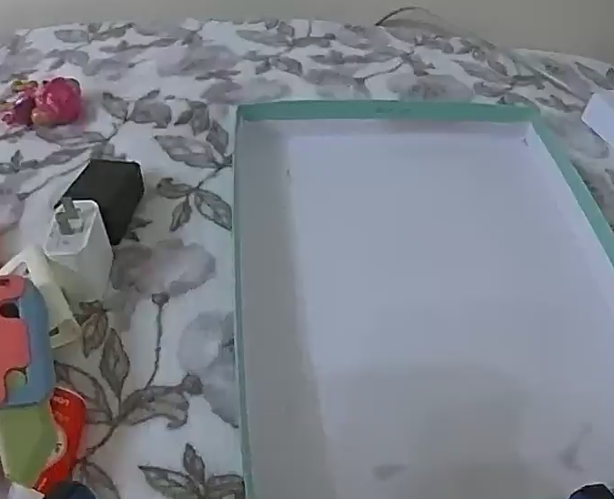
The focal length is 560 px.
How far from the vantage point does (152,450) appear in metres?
0.25

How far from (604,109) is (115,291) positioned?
42.9 cm

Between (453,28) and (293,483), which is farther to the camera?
(453,28)

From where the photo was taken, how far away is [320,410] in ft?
0.88

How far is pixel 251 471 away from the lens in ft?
0.79

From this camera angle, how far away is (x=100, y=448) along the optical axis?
0.821 feet

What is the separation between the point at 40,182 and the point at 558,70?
0.51 meters

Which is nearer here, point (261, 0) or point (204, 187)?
point (204, 187)

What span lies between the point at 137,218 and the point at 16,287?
0.12 m

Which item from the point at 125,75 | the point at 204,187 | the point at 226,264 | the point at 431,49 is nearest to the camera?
the point at 226,264

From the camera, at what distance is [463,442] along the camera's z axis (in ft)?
0.84

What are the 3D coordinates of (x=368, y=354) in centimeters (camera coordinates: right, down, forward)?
(3.3, 5.5, 29.0)

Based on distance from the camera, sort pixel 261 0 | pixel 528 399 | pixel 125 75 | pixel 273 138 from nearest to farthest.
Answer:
1. pixel 528 399
2. pixel 273 138
3. pixel 125 75
4. pixel 261 0

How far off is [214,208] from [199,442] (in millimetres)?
164

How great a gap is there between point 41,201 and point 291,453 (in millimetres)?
257

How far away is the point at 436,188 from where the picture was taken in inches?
15.07

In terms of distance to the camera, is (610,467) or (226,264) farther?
(226,264)

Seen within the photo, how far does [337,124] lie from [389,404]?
0.741ft

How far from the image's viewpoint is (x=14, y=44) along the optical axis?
55.7 centimetres

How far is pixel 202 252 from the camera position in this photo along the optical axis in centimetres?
34.0

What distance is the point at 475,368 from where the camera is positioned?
0.936ft

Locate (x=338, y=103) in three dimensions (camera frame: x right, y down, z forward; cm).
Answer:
(2.3, -10.9, 40.6)

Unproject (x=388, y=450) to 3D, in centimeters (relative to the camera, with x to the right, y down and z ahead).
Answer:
(3.9, 9.5, 25.3)
